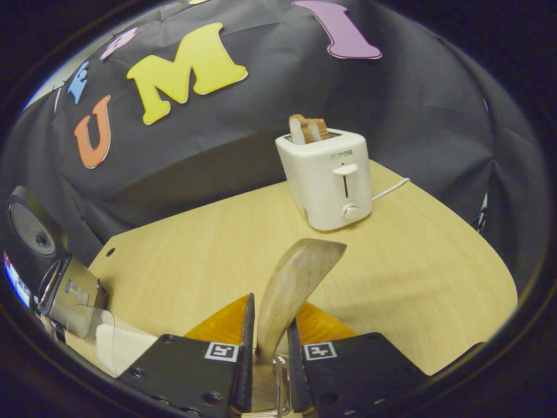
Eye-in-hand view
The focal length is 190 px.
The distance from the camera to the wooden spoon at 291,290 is 3 inches.
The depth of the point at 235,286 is 10 inches.
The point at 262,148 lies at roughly 19 inches from the camera.
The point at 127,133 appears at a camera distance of 17 inches.
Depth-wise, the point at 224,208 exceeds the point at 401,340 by 15 inches.
